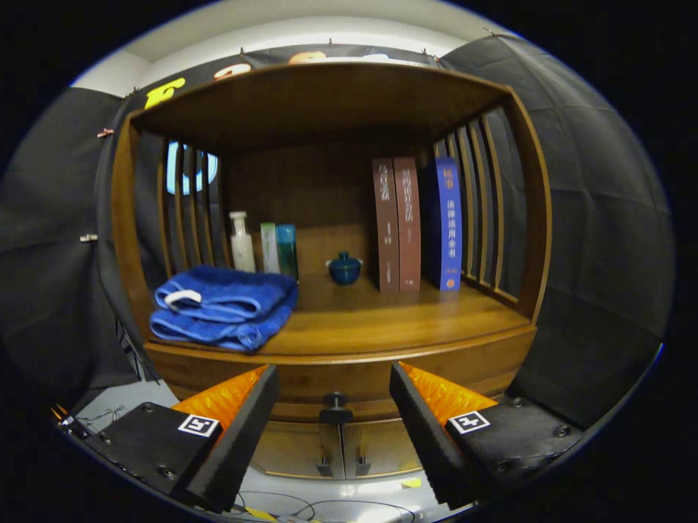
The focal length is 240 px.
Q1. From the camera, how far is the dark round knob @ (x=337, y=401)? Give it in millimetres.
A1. 219

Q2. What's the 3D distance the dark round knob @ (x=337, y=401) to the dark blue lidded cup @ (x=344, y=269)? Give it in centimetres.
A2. 27.8

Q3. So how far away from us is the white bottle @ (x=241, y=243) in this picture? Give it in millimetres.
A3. 439

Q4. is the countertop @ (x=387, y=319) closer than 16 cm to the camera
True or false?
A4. false

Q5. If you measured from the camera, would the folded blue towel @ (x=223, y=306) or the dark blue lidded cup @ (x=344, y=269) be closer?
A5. folded blue towel

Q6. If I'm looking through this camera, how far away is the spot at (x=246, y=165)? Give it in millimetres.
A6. 514

